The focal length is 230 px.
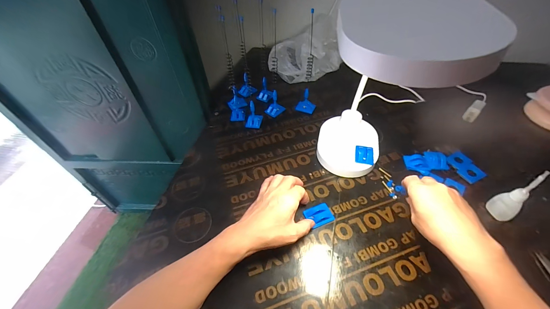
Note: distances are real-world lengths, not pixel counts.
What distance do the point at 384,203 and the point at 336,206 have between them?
8.5 centimetres

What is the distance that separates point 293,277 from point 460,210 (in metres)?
0.236

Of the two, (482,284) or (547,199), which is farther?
(547,199)

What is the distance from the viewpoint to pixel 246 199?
0.430 m

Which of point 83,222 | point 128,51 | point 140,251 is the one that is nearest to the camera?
point 140,251

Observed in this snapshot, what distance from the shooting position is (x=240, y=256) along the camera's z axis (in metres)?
0.305

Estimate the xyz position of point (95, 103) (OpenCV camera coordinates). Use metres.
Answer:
(-0.577, -0.165, 0.750)

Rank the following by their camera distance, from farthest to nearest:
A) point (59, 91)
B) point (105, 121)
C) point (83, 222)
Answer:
1. point (83, 222)
2. point (105, 121)
3. point (59, 91)

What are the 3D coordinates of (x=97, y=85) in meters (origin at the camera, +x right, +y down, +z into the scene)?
(-0.554, -0.217, 0.727)

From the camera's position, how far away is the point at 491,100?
57.8cm

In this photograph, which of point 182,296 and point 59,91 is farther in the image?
point 59,91

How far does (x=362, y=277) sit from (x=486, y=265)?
14.3 centimetres

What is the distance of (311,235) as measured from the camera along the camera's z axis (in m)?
0.378

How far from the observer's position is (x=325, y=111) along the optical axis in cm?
59.2

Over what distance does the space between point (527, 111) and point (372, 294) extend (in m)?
0.578

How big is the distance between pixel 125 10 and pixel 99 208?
1221 millimetres

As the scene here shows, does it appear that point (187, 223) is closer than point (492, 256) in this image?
No

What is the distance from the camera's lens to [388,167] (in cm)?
46.3

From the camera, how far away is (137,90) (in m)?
0.749

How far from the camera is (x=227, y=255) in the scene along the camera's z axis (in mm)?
299

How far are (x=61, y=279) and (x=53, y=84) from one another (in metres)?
1.047

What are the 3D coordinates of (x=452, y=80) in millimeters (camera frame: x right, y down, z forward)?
(100, -42, 131)

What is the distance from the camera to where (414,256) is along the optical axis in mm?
350
